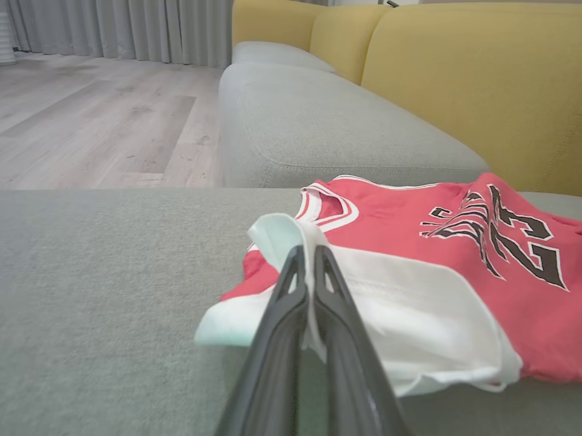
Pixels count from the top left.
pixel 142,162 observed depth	1.196 metres
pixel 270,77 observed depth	0.992 metres
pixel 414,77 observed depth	1.033 metres
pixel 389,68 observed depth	1.212 metres
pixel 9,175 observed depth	1.017 metres
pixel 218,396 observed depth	0.142 metres
